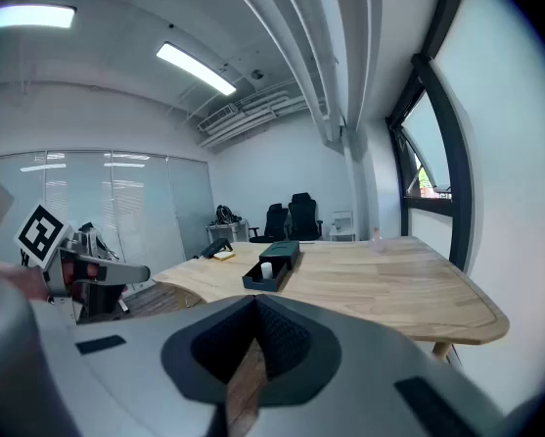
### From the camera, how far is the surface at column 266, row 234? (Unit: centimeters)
295.5 cm

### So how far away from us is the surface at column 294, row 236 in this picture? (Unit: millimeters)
2516 mm

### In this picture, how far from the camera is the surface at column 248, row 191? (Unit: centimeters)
327.1 cm

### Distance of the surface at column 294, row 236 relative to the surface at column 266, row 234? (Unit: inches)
25.8 in

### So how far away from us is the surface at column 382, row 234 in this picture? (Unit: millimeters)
1485 mm

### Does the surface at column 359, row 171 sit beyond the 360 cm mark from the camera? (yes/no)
no

